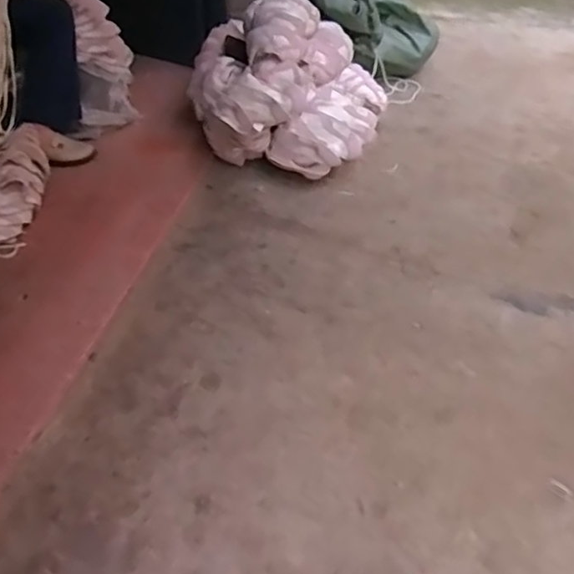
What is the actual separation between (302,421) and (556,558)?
42.2 cm

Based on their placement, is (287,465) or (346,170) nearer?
(287,465)

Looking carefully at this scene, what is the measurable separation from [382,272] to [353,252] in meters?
0.092

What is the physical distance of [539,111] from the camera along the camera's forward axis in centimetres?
205.4

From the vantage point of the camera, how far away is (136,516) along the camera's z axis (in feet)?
3.400

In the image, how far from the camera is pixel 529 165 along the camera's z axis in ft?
6.164

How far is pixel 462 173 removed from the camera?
5.962ft

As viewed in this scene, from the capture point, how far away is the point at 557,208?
5.560 ft

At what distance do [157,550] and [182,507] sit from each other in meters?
0.076

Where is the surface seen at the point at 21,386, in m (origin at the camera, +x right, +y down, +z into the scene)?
(-0.524, 0.195, 1.226)

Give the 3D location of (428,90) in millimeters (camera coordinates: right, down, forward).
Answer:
(486, -690, 2246)

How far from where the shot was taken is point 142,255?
1.489m

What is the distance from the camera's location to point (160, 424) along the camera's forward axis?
1.145m

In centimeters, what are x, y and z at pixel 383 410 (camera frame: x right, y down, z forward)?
(16.5, 21.6, 119.0)

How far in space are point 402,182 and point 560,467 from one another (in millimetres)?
882

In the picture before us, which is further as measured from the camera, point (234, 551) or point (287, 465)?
point (287, 465)

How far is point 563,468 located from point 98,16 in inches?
61.58

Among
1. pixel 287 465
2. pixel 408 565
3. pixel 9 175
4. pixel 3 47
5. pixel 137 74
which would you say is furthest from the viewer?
pixel 137 74

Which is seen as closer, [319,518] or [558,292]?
[319,518]

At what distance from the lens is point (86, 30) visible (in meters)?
1.709

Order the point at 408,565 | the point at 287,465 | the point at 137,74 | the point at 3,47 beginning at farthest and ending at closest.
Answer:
the point at 137,74, the point at 3,47, the point at 287,465, the point at 408,565

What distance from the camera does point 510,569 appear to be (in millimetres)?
1004

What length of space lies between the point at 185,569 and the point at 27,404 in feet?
1.341
